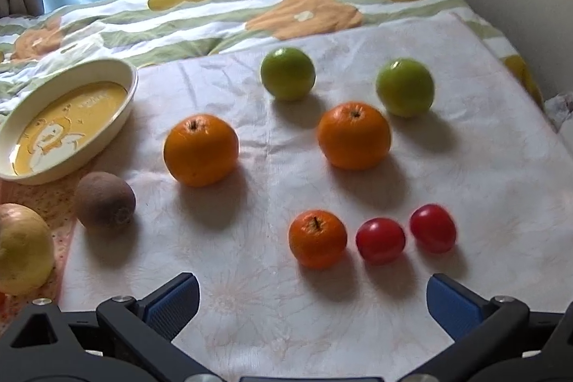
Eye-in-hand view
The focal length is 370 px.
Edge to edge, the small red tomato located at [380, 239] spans 3.2 cm.
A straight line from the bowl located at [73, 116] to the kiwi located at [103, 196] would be 19.2 cm long.
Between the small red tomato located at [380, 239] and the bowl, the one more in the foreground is the small red tomato.
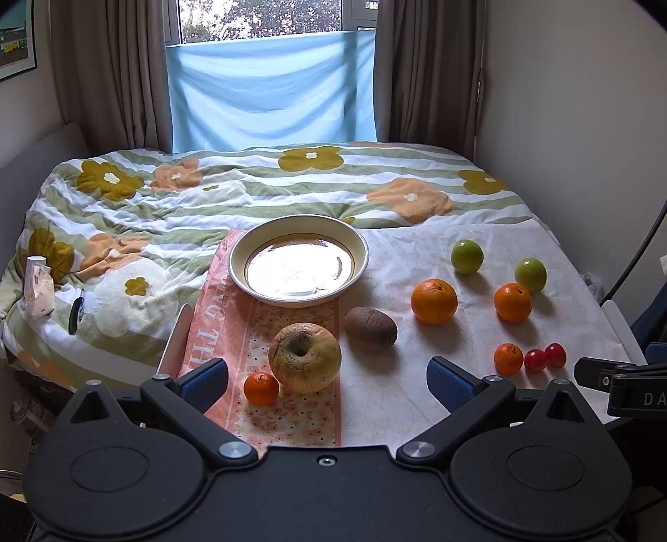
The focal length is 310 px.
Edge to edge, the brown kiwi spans 4.6 cm.
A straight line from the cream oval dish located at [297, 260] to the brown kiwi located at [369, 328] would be 18.0 cm long.
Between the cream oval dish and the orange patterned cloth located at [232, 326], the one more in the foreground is the orange patterned cloth.
